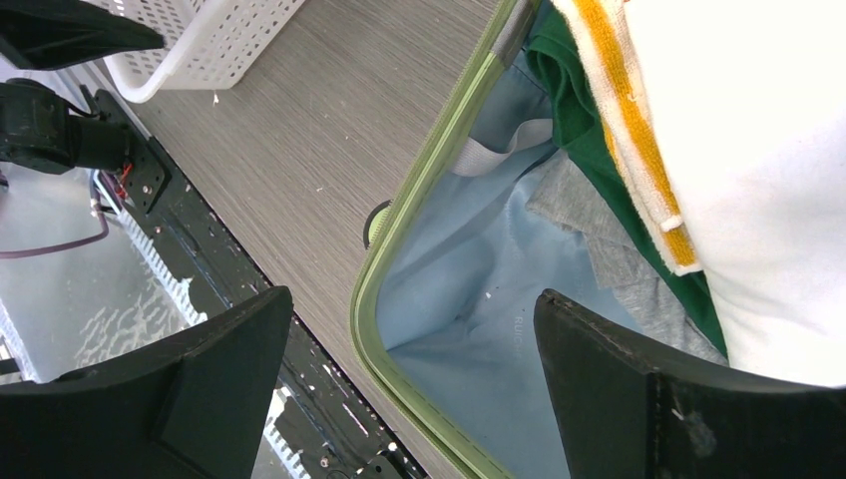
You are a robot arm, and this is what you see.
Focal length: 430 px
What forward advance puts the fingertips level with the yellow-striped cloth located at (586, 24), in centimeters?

11.1

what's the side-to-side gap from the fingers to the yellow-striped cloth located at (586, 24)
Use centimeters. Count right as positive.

+7.6

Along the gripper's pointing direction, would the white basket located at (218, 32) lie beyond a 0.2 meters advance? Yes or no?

Yes.

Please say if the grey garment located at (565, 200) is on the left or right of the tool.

right

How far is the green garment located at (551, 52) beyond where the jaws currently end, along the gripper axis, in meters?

0.131

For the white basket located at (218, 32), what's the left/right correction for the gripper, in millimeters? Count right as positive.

-173

